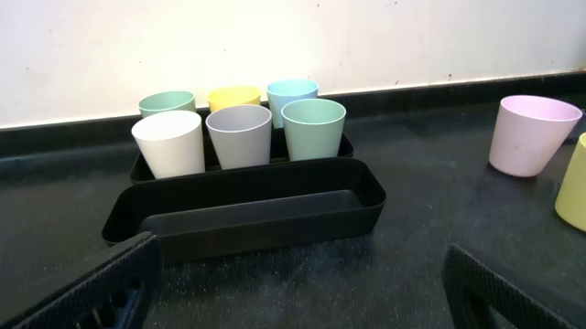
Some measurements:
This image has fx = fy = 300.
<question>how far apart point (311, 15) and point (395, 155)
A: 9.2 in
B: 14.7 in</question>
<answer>A</answer>
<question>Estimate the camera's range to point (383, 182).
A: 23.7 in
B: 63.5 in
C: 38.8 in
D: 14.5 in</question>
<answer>D</answer>
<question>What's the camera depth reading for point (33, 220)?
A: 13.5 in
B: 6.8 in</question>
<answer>A</answer>
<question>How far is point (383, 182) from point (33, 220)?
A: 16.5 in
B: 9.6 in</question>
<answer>A</answer>
